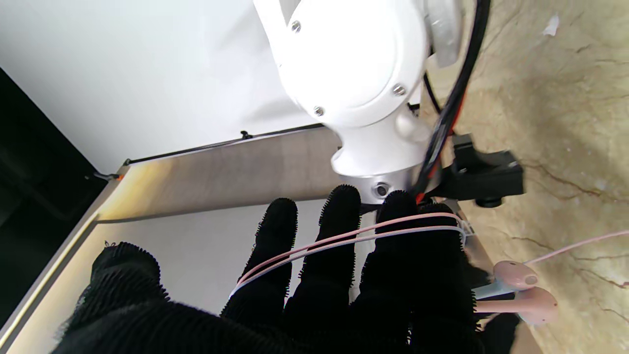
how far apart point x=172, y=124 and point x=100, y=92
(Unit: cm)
44.0 cm
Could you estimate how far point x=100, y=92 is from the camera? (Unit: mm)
1612 mm
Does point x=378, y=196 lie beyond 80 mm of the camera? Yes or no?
Yes
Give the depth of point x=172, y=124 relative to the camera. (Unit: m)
1.716 m
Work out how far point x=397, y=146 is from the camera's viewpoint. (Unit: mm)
159 mm
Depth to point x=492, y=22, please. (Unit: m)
0.383 m
